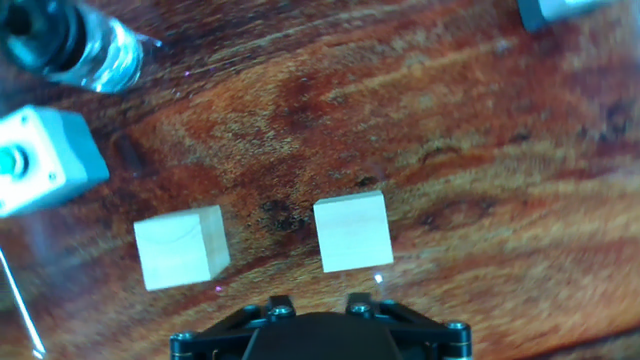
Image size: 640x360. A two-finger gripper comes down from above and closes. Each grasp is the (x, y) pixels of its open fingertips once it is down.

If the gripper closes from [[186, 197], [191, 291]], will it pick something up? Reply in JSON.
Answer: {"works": true}

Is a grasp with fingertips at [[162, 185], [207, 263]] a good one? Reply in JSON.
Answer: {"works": false, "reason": "finger_hits_object"}

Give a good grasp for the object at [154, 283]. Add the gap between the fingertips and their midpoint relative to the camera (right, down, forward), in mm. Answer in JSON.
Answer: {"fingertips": [[176, 197], [197, 290]], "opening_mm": 88, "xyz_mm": [-126, 53, 416]}

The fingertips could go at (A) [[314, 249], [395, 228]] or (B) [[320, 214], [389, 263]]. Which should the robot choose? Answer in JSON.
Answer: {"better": "A", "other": "finger_hits_object"}

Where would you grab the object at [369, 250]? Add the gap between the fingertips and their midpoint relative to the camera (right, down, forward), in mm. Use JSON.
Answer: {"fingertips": [[309, 234], [397, 221]], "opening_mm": 81, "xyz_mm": [26, 37, 406]}

